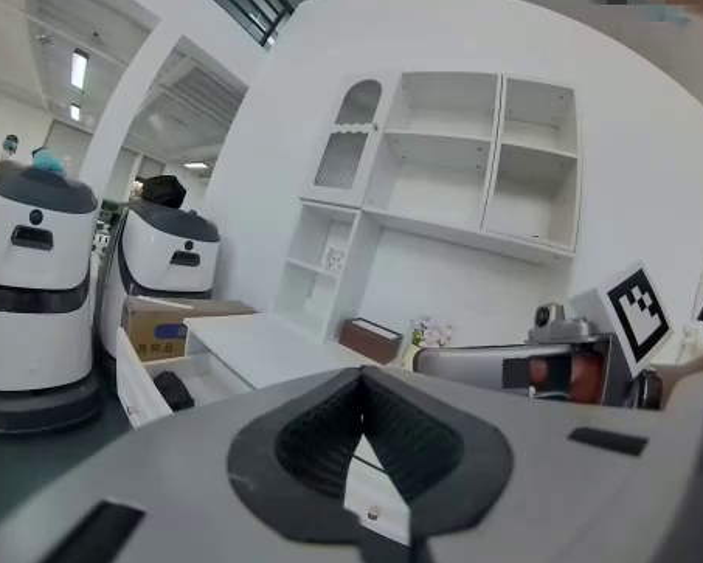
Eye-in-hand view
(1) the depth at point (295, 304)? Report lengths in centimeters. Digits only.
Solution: 106.3
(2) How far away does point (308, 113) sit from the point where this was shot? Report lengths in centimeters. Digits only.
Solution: 122.9
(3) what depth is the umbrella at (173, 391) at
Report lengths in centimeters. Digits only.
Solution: 49.7
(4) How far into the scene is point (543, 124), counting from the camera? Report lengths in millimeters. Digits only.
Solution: 681
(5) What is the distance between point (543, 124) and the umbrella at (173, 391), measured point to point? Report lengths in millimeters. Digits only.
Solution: 1587
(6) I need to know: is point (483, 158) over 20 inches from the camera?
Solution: yes
